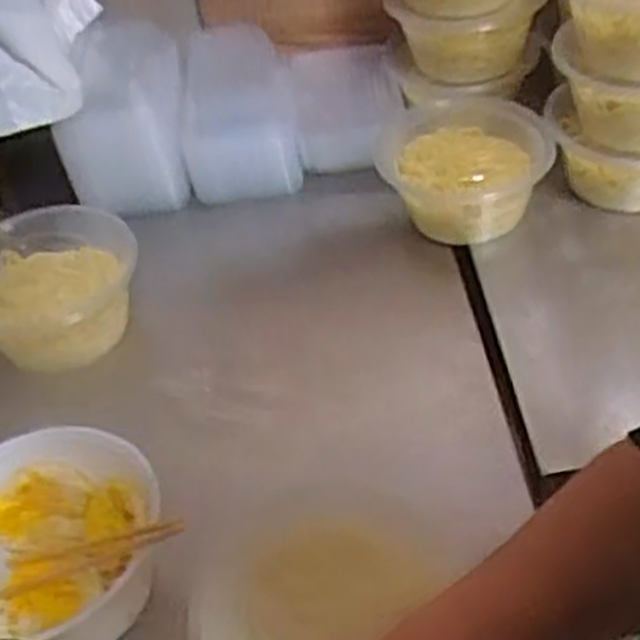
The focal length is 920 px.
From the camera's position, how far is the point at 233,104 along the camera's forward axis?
0.933 m

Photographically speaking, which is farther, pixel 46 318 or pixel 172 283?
pixel 172 283

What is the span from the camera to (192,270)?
3.059 feet

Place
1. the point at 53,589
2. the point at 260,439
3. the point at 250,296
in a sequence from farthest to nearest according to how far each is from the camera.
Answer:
1. the point at 250,296
2. the point at 260,439
3. the point at 53,589

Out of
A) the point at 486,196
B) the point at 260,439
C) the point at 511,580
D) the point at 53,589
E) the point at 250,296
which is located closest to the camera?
the point at 511,580

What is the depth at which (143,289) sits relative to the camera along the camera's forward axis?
87.3cm

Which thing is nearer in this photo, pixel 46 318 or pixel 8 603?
pixel 8 603

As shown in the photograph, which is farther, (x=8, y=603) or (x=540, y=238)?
(x=540, y=238)

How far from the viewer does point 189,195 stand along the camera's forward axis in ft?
3.231

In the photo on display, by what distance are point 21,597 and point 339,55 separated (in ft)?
2.091

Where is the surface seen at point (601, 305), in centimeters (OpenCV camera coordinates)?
(26.0, -1.3, 83.2)

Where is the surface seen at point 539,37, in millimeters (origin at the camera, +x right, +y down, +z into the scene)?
(227, -293, 941)

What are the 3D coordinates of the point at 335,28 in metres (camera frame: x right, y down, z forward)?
(0.018, -0.328, 1.036)

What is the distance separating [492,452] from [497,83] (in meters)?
0.428

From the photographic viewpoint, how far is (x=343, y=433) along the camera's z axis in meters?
0.746

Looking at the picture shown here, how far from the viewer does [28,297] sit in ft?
2.747

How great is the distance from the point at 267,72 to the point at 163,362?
324 millimetres

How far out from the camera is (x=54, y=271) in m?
0.853

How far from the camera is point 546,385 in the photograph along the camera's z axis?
768mm

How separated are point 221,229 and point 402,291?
218 millimetres

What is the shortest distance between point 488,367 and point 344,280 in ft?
0.651

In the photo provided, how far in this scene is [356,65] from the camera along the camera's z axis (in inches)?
38.75

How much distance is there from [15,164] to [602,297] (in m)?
0.582
